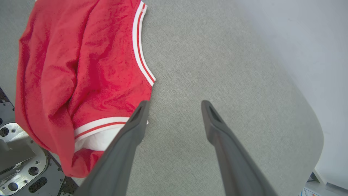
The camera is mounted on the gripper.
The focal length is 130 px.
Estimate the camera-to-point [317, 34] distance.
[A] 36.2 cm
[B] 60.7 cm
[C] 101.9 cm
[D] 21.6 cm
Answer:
A
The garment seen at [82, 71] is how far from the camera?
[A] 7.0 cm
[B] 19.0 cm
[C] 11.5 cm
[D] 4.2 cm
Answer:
B
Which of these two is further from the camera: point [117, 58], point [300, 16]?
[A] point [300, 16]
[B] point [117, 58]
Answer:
A
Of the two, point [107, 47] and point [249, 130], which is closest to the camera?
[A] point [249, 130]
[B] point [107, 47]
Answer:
B
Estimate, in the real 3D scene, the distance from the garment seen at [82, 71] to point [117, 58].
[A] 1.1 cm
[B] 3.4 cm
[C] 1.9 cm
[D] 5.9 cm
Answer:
D
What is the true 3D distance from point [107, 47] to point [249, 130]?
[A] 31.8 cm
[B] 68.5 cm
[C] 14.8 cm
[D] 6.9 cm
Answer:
A
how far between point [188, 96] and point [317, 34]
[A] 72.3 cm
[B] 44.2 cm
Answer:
B
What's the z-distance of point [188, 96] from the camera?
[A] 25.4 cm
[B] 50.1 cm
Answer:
A
